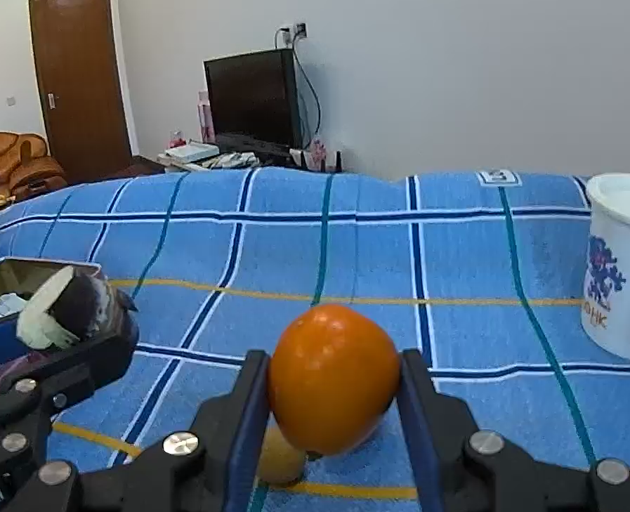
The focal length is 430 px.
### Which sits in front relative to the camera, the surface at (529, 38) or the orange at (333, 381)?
the orange at (333, 381)

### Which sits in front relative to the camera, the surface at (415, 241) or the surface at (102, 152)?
the surface at (415, 241)

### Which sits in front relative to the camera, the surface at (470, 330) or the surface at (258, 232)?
the surface at (470, 330)

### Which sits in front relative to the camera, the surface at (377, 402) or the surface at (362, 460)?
the surface at (377, 402)

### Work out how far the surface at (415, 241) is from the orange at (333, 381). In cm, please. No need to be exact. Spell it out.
twenty-five centimetres

